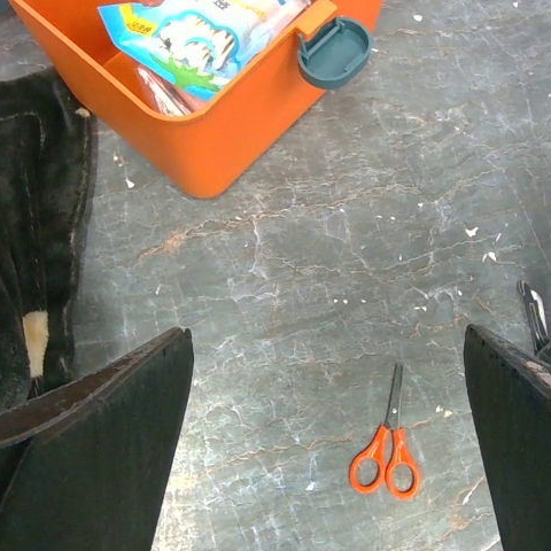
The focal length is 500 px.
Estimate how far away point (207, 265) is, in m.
0.366
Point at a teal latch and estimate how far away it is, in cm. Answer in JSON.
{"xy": [333, 54], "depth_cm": 29.5}
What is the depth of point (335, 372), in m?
0.359
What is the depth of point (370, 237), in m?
0.386
